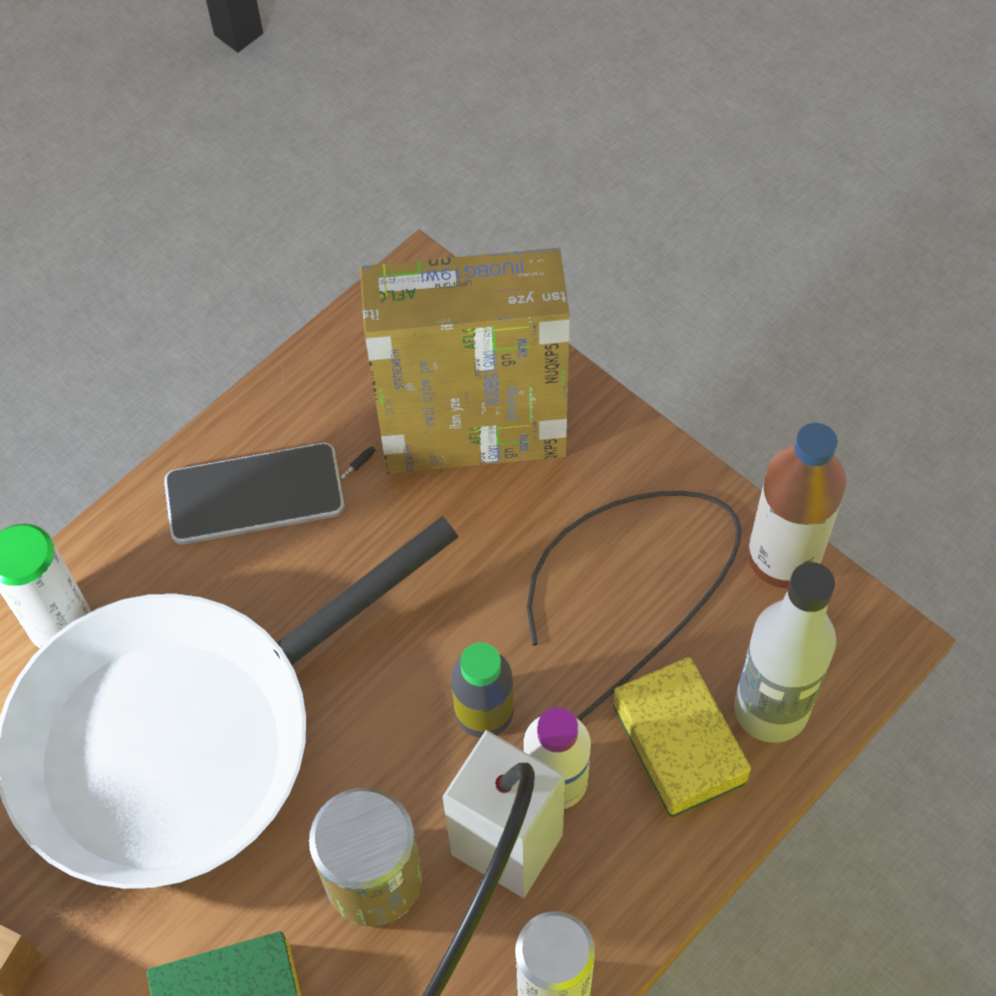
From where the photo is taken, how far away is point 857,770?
6.816 feet

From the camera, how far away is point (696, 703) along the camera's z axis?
132.5 cm

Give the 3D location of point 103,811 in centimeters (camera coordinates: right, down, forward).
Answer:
(-30.8, 24.4, 132.5)

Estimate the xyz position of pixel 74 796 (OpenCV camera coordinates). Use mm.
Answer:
(-332, 234, 1331)

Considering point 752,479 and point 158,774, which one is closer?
point 158,774

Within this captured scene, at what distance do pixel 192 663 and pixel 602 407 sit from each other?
0.417 meters

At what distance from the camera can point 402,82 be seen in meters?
2.621

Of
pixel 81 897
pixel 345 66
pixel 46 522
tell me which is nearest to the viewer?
pixel 81 897

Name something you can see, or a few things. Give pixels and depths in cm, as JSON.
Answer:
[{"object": "bottle", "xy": [482, 690], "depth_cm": 128.2}]

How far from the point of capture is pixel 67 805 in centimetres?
132.8

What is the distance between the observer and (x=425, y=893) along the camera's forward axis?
1.293 metres

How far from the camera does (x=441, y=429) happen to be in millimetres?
1412

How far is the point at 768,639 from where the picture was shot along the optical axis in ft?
3.998

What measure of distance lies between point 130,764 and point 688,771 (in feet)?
1.437

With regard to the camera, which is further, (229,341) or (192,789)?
(229,341)

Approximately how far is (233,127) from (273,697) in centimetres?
143.9

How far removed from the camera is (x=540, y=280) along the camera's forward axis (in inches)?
51.11

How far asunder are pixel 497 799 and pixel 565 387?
360mm
